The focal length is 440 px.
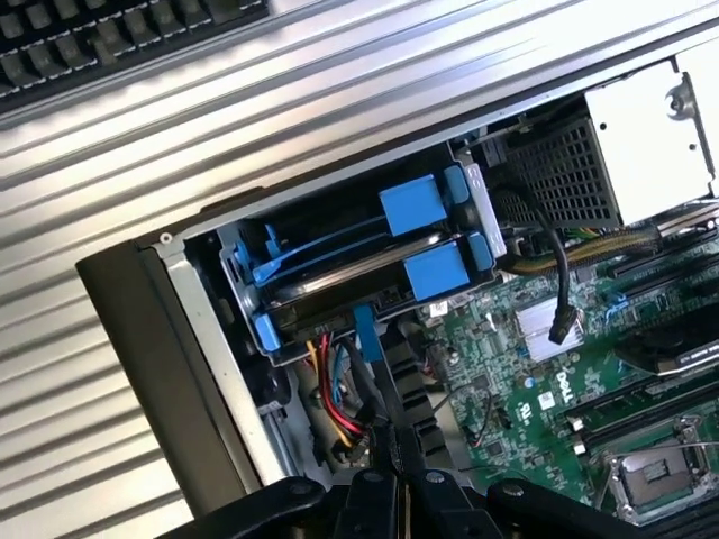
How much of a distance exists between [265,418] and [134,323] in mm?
92

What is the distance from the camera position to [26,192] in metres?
0.341

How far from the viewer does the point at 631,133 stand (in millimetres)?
195

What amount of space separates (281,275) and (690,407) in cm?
36.3

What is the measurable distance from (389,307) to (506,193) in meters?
0.136

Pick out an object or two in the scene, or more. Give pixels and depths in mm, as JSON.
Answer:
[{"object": "disk", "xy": [360, 282], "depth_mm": 211}]

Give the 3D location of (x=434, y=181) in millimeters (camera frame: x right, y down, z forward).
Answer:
(34, -42, 201)

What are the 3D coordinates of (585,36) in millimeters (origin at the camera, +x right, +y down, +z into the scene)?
(187, -196, 360)

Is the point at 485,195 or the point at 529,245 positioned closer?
the point at 485,195

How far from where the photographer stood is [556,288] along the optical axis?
0.354m

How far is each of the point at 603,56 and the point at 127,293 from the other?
0.397m

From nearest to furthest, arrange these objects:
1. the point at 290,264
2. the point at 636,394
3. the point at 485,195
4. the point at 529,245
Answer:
the point at 485,195 < the point at 290,264 < the point at 529,245 < the point at 636,394

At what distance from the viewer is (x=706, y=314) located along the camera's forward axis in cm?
33.1

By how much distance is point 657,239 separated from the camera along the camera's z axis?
27.4 cm

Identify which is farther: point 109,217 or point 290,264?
point 109,217

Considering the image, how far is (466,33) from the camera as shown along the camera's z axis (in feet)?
1.159

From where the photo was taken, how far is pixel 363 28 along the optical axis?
0.347 m

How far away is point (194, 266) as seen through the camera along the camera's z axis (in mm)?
187
